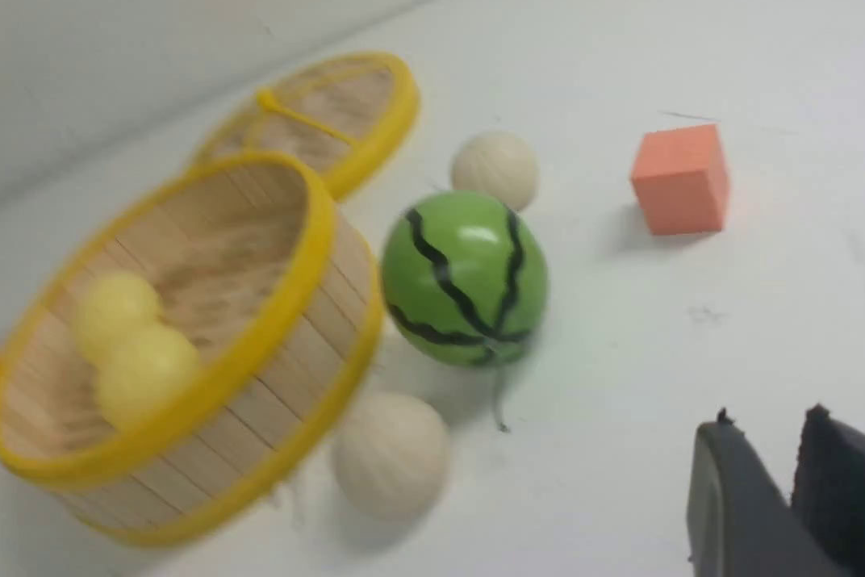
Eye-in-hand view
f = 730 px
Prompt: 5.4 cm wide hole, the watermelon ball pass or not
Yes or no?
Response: no

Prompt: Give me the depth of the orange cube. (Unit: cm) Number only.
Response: 32.1

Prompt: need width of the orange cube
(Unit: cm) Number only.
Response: 4.4

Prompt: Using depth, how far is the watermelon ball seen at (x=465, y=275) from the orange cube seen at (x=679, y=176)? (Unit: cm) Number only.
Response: 10.7

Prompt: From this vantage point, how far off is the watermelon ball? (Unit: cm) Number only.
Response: 29.1

